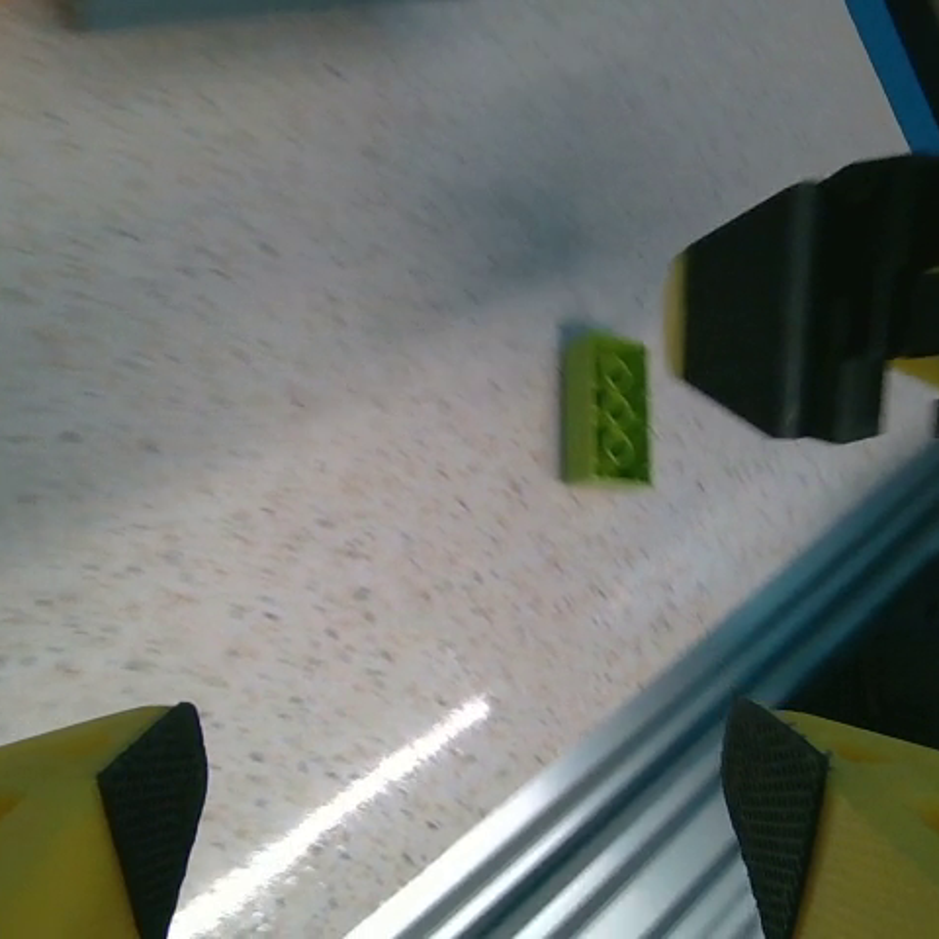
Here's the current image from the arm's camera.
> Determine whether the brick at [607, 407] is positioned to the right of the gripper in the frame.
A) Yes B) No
A
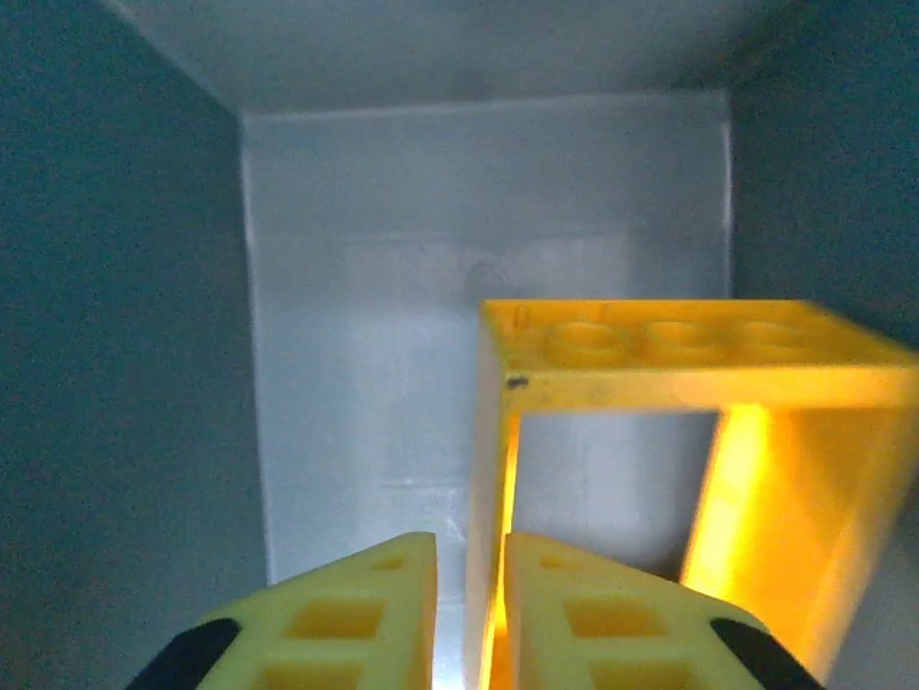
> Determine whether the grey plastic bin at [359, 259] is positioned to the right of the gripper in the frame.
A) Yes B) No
B
